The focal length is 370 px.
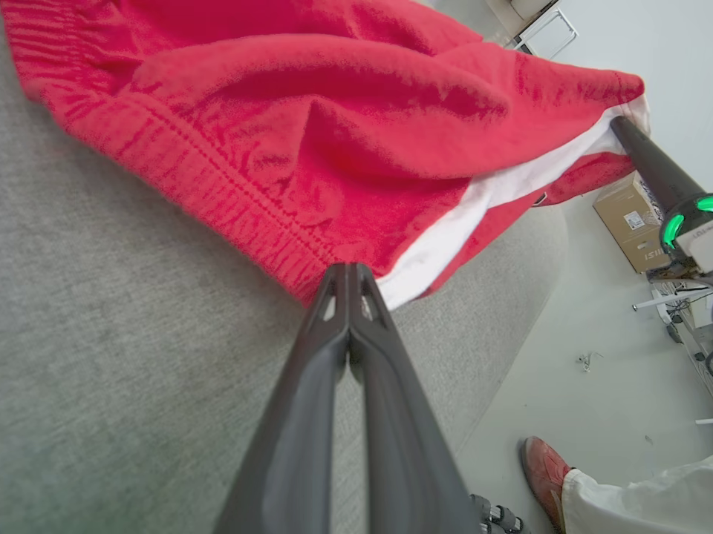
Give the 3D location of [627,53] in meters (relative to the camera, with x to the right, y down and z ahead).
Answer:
(2.022, -1.595, 2.656)

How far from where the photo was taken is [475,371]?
20.5 cm

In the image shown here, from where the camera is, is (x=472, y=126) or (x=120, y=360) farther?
(x=472, y=126)

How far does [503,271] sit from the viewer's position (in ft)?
0.88

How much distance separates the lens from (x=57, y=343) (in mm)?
80

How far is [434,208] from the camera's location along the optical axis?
0.544 feet

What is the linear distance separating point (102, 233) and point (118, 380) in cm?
3.9

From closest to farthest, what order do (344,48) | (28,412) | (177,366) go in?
(28,412) → (177,366) → (344,48)

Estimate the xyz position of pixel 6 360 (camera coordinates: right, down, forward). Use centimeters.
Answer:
(-7.6, 2.1, 7.2)

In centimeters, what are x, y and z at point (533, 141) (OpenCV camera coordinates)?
(10.1, -7.2, 20.8)

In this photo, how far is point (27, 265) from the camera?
0.08 m

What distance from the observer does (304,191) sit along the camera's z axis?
129 mm

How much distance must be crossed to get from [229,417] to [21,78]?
112 millimetres

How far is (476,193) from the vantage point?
18.3 centimetres

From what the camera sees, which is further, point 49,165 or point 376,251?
point 376,251

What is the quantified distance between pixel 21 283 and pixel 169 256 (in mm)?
35

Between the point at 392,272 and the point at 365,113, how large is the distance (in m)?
0.07

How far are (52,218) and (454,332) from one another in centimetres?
17.9

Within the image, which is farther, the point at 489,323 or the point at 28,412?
the point at 489,323

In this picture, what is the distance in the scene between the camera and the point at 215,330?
107mm

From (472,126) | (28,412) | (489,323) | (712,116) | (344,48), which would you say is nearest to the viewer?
(28,412)

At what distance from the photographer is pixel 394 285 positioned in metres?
0.14

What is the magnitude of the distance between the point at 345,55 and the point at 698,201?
23.3 cm
